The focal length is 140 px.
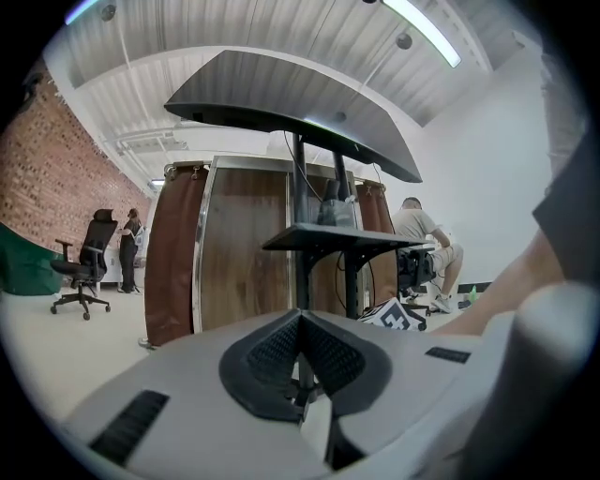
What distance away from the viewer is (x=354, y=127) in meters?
0.520

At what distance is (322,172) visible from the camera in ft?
2.444

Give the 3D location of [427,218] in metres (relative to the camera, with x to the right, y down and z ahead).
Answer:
(1.280, -0.193, 1.137)

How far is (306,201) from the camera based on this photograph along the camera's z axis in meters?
0.508

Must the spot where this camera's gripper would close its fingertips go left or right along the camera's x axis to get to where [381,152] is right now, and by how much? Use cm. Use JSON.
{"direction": "right", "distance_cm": 37.2}

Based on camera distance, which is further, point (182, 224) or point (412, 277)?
point (412, 277)

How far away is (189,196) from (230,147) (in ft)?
8.222

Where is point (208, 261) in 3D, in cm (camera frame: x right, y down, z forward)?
(-37.2, 9.4, 51.0)

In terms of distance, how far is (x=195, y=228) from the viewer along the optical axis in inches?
21.59

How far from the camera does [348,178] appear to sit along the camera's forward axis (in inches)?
30.70

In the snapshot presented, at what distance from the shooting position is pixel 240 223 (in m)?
0.579

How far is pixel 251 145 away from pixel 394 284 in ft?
9.966

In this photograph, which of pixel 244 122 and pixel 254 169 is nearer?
pixel 244 122

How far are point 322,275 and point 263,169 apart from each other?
23.15 inches

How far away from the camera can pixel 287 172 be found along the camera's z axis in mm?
692

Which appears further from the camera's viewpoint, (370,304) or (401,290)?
(401,290)

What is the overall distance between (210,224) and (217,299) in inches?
12.28

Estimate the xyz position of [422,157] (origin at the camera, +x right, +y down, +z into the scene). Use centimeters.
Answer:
(232.8, -153.0, 197.1)

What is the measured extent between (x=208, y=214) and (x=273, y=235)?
302 mm

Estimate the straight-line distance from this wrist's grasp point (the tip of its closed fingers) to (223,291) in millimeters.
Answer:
529

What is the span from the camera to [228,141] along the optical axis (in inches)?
85.25

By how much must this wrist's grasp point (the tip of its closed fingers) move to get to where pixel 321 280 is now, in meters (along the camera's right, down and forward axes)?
(0.084, 0.137, 0.497)

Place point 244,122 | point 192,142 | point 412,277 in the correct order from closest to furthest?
point 244,122
point 412,277
point 192,142

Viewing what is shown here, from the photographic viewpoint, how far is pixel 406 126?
76.31 inches

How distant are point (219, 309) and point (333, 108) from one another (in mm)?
1005

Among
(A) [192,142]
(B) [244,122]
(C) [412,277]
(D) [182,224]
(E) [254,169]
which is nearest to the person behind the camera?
(B) [244,122]

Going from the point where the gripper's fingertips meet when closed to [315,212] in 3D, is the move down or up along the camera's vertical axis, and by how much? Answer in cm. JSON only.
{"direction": "up", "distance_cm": 17.8}
